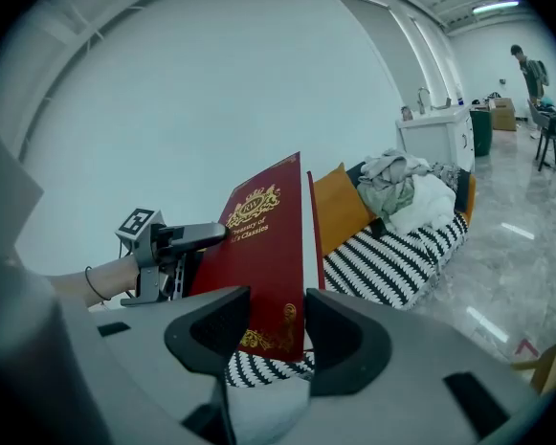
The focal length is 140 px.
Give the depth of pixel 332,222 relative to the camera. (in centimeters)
In this image, the depth of pixel 332,222 is roughly 71.7 cm.
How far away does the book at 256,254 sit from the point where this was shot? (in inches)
The z-distance from the camera to the book at 256,254 is 4.9 in.
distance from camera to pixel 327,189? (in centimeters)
The z-distance from the camera to pixel 327,189 is 69.3 cm.
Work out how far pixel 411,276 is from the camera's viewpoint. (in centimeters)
The range from the camera to pixel 411,276 is 42.0 cm.
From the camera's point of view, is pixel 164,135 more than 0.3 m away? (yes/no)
Yes
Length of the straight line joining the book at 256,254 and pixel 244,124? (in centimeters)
The segment joining the book at 256,254 and pixel 244,124 has a length of 80.6 cm.
